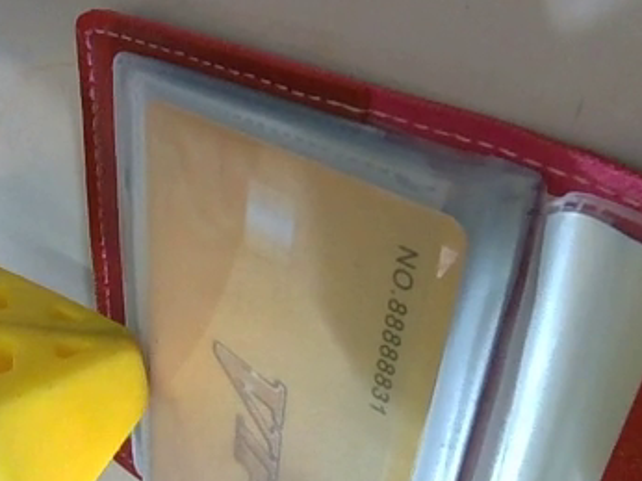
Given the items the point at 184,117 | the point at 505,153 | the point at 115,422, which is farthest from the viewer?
the point at 115,422

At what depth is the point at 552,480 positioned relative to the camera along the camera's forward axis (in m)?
0.090

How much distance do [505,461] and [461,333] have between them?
19 mm

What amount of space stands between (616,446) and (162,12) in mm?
90

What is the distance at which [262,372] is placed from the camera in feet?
0.362

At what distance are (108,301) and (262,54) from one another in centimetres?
7.0

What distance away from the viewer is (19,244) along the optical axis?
179 mm

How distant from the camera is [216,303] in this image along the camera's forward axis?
113mm

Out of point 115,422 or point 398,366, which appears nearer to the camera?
point 398,366

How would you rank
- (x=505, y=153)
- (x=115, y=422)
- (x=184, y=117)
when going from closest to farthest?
(x=505, y=153) < (x=184, y=117) < (x=115, y=422)

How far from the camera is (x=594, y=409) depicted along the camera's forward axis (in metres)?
0.083

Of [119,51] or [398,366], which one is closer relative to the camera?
[398,366]

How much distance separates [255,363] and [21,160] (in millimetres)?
88

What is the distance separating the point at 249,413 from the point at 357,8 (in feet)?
0.207

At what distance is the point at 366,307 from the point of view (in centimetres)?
9.2

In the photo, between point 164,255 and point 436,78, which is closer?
point 436,78

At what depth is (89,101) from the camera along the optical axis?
0.132 m

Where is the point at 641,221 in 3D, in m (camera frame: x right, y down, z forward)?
(0.032, -0.002, 0.075)

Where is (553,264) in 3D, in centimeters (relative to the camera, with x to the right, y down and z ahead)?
(2.5, 0.3, 8.1)

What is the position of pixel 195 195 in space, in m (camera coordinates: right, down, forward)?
(-0.019, -0.007, 0.108)

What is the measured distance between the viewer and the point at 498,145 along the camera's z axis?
0.084m

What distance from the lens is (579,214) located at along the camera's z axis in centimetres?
7.8

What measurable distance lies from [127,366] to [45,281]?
0.061 meters
